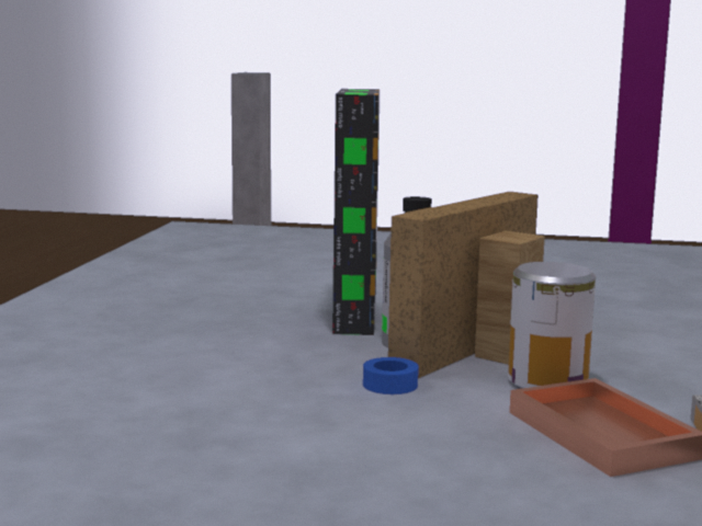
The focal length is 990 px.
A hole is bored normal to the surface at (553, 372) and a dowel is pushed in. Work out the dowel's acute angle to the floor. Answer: 0°
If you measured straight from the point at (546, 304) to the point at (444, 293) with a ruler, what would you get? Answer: 4.4 in
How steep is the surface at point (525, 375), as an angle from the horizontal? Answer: 90°
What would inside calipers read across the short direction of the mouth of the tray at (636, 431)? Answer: 2.9 in
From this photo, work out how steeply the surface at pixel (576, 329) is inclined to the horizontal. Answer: 90°
